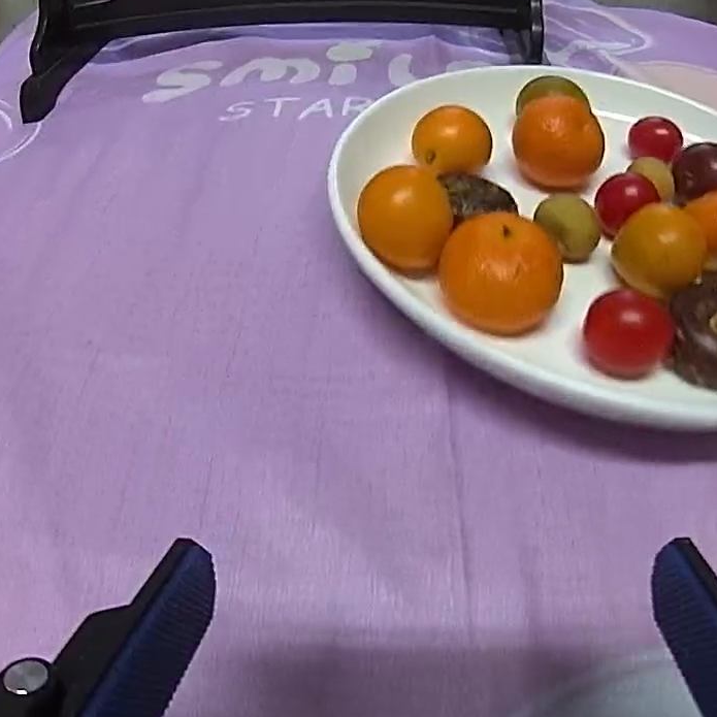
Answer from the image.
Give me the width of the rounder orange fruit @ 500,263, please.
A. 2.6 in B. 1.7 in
B

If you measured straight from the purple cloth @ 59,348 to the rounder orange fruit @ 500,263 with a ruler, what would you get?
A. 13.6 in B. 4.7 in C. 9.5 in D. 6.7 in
D

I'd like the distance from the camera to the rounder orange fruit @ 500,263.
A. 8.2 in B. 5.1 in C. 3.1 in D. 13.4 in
A

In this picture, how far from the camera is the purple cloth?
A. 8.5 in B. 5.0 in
A

